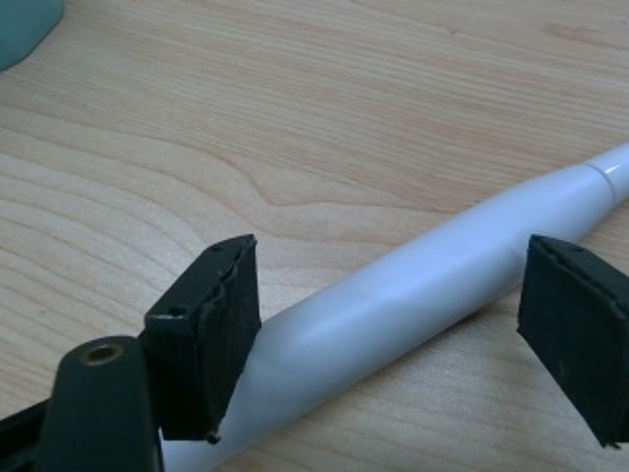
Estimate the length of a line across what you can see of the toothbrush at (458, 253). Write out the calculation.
True size ≈ 2.4 cm
Endpoints: (442, 225), (488, 302)
Size in pixels = √((488 − 442)² + (302 − 225)²) = 90 px
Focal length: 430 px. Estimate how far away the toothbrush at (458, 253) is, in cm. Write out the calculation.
Distance from the camera = focal length × true size ÷ size in pixels = 430 × 2.4 ÷ 90 = 11.5 cm
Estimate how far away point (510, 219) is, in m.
0.10
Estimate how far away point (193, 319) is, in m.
0.07
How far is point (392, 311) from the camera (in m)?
0.11
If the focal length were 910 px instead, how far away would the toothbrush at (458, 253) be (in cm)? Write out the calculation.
Distance from the camera = focal length × true size ÷ size in pixels = 910 × 2.4 ÷ 90 = 24.3 cm
